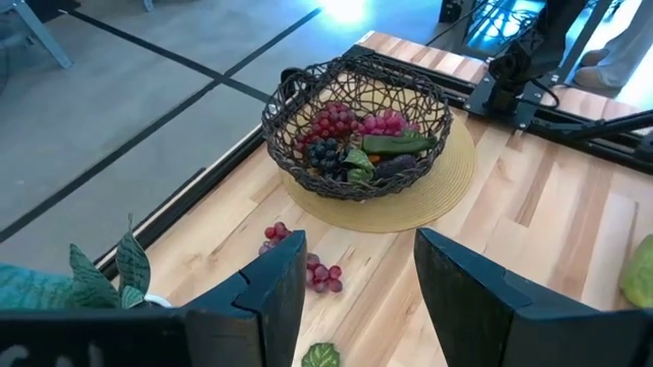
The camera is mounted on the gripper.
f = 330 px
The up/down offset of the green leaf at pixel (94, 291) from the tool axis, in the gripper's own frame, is 146 mm down.
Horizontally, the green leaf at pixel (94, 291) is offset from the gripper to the left.
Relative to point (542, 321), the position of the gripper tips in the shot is higher.
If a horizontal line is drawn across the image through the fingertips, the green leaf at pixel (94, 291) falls below it.
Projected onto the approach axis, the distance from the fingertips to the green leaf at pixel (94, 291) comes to 163 mm.
